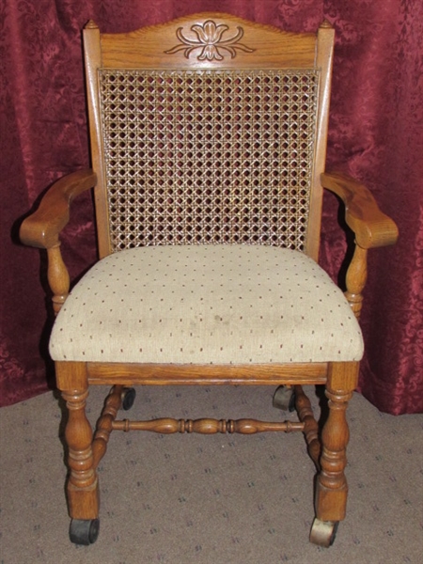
[INFO] width of the chair backrest in scene: 1.6 feet.
[INFO] the wooden spindle at (208, 425) long side: 1.3 feet.
[INFO] the beige seat cushion longest dimension: 1.6 feet.
